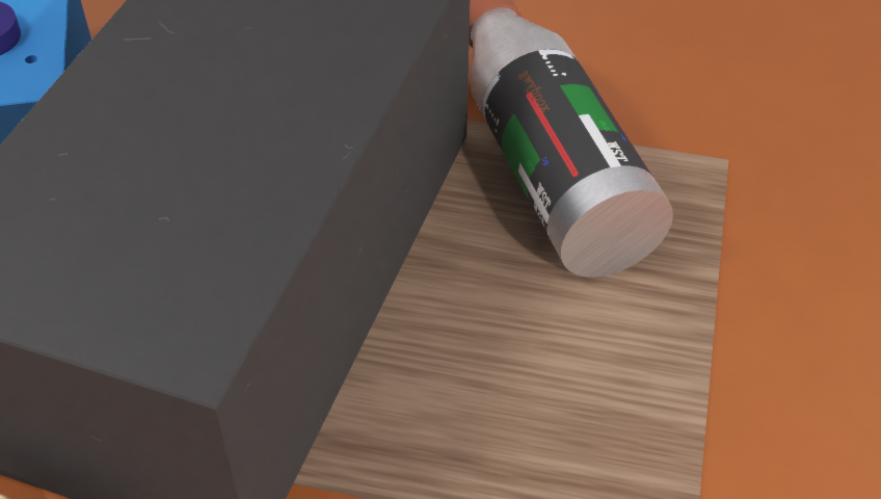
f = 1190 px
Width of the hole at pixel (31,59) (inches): 0.2 in
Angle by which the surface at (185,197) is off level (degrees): 0°
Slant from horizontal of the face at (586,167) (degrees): 19°
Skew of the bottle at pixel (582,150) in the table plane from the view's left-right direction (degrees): 71°
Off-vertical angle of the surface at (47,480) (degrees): 0°
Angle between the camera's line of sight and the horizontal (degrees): 49°
